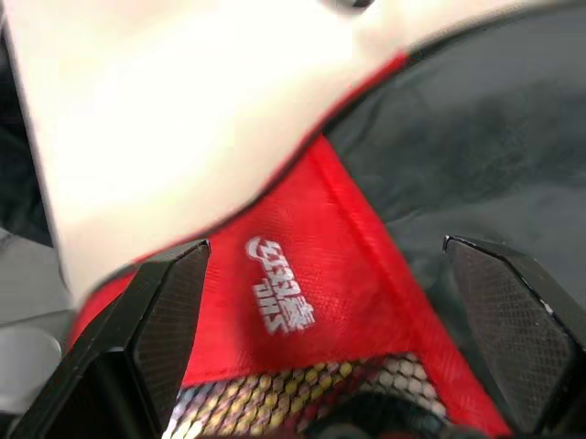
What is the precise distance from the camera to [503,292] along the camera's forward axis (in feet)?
0.250

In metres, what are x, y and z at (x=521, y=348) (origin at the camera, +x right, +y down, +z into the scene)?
(0.047, 0.026, 0.071)

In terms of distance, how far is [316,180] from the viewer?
152mm

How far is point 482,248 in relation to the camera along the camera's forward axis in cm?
8.6

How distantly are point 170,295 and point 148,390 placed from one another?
0.059ft

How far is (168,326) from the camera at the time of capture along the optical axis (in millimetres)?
72

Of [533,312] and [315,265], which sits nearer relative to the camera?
[533,312]

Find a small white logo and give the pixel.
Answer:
[279, 297]

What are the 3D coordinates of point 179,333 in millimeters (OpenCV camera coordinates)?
(-24, 25, 78)

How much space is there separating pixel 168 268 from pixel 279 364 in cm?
6.2

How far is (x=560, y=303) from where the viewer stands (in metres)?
0.065

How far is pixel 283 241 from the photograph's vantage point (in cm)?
14.0

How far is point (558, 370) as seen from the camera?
6.2cm

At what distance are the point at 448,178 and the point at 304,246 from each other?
6.3 centimetres

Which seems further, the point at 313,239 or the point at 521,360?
the point at 313,239

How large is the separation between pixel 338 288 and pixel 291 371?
0.032 m

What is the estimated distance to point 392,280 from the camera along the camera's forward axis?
126 mm

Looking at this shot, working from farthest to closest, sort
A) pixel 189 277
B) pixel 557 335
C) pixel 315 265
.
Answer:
pixel 315 265, pixel 189 277, pixel 557 335
